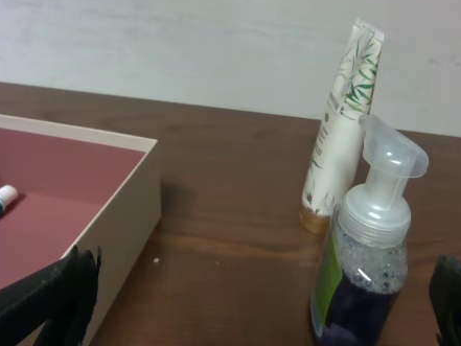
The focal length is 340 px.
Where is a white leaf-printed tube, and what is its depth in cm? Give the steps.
Position in the image: (333, 162)
Endpoints: (315, 232), (369, 25)
Size in the image = √((369 − 315)² + (232 − 25)²) = 214 px
Real size ≈ 20.5 cm
Distance from the camera = focal length × real size / size in the image = 340 × 20.5 / 214 = 32.6 cm
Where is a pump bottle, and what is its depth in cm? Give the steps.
Position in the image: (362, 273)
Endpoints: (330, 226), (404, 244)
Size in the image = √((404 − 330)² + (244 − 226)²) = 76 px
Real size ≈ 4.5 cm
Distance from the camera = focal length × real size / size in the image = 340 × 4.5 / 76 = 20.1 cm
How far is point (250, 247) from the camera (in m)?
0.333
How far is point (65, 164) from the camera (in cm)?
33.3
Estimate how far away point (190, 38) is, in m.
0.546
